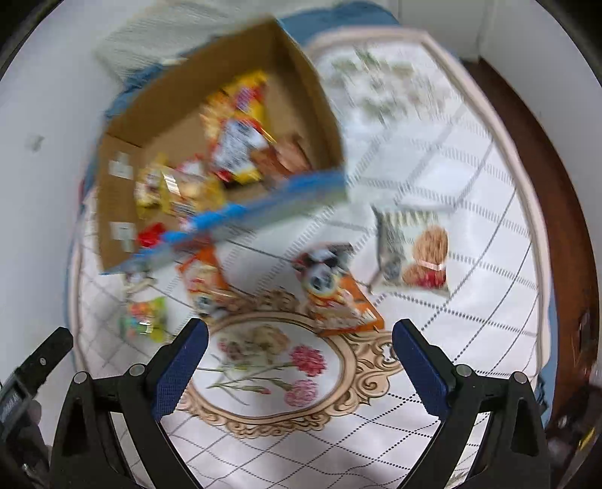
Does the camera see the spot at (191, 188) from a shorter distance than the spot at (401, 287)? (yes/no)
no
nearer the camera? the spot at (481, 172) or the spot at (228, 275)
the spot at (481, 172)
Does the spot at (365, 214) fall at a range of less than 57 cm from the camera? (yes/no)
yes
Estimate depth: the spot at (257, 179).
26.8 cm
